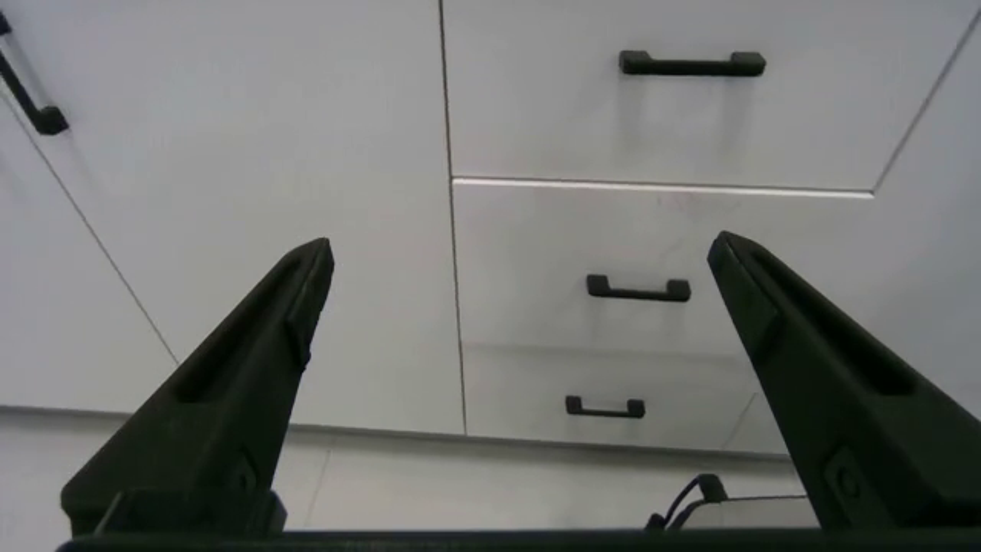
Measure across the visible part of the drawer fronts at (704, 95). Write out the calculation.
Actual span ≈ 36.1 cm
Edges: (454, 95), (923, 95)
Span in the image = 923 − 454 = 469 px
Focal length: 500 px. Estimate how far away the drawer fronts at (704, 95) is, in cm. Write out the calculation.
Depth = focal length × actual span / span in the image = 500 × 36.1 / 469 = 38.5 cm
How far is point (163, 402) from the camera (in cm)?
8.0
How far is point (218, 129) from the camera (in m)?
0.42
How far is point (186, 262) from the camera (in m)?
0.52
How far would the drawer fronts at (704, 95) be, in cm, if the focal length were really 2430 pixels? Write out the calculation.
Depth = focal length × actual span / span in the image = 2430 × 36.1 / 469 = 187.0 cm
